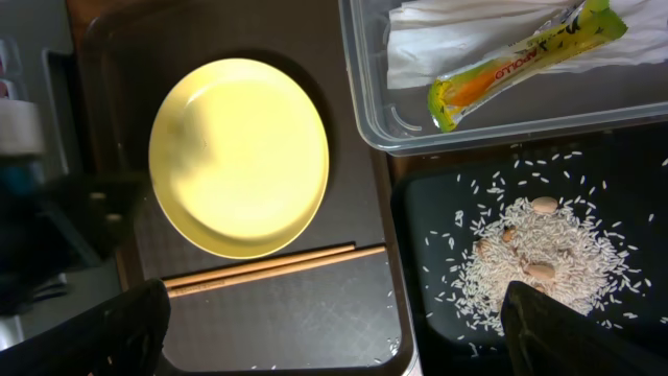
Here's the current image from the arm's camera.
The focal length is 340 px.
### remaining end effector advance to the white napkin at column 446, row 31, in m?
about 0.21 metres

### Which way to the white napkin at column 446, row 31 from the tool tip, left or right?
right

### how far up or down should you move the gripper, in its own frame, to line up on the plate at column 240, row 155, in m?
down by 0.04 metres

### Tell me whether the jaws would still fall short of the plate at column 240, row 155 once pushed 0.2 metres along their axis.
yes

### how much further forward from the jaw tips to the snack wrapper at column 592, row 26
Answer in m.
about 0.18 metres

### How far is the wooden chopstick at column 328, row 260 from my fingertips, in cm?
about 23 centimetres

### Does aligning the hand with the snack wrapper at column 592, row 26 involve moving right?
yes

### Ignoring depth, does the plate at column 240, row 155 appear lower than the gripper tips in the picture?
no

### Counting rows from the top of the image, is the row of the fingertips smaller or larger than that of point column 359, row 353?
smaller

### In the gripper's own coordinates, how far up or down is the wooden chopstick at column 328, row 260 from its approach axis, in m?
down by 0.12 metres

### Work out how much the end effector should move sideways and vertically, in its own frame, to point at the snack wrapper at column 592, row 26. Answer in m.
right by 0.18 metres, up by 0.08 metres

